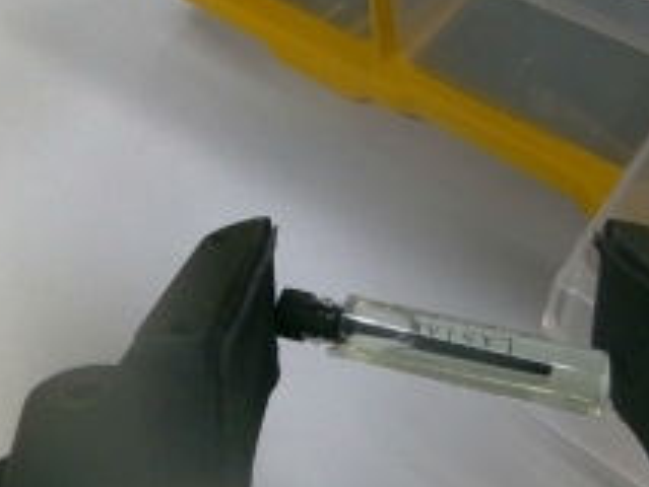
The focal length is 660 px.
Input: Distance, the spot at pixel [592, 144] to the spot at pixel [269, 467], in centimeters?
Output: 15.8 centimeters.
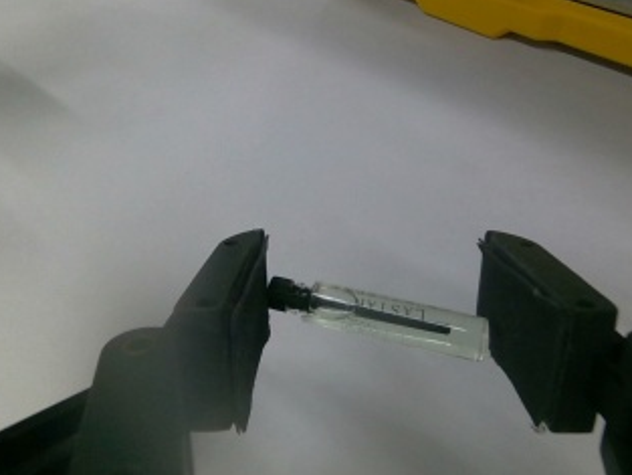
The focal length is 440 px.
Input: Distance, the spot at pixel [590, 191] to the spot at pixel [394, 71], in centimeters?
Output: 11.7 centimeters.
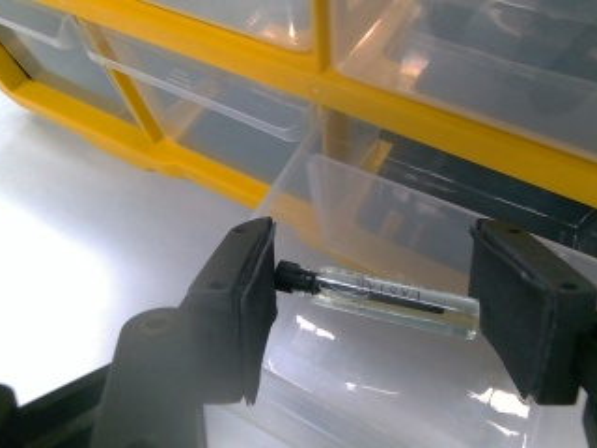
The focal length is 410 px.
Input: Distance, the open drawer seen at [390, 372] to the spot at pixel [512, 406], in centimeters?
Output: 5.8 centimeters.
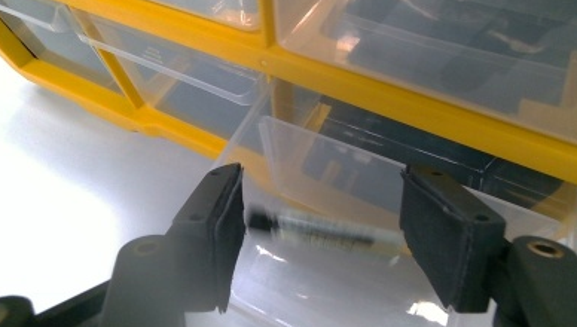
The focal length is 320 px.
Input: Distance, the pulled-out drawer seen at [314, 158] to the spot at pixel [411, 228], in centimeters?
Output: 5.9 centimeters.
